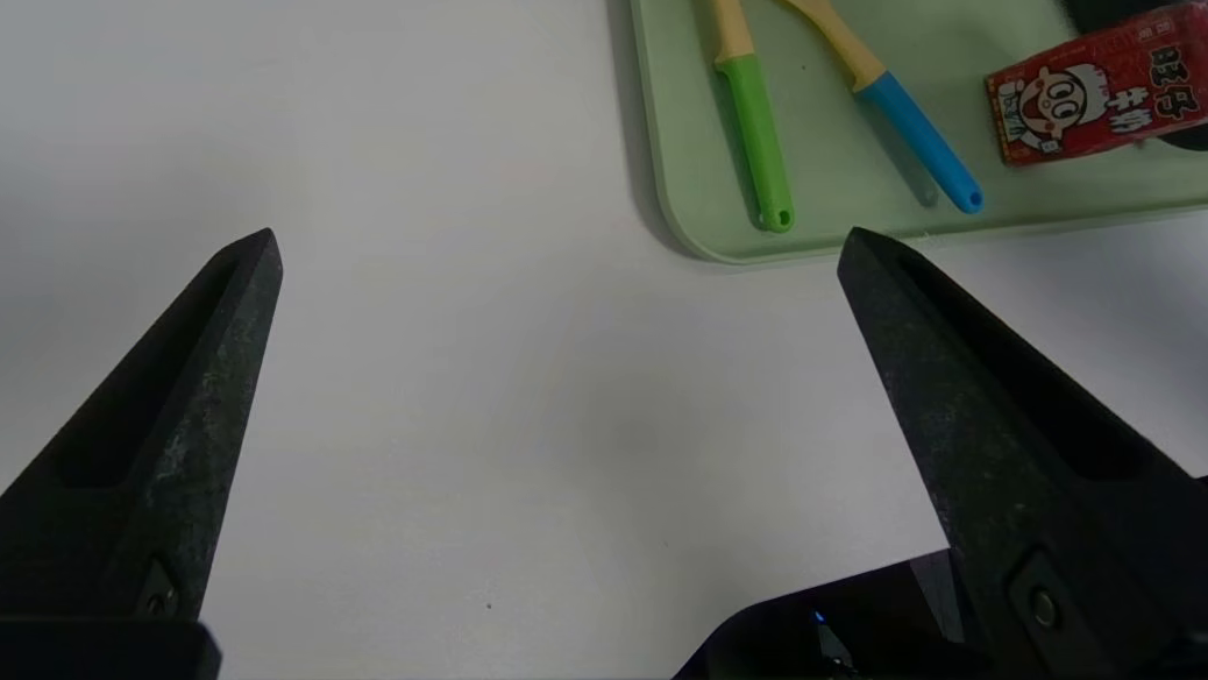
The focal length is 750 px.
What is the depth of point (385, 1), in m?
0.293
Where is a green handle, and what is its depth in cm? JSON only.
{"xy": [740, 68], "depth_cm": 31.8}
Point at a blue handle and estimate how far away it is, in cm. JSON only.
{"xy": [886, 91], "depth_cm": 33.8}
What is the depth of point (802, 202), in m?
0.336
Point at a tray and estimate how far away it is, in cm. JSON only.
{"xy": [952, 13], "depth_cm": 37.0}
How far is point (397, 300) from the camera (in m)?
0.285
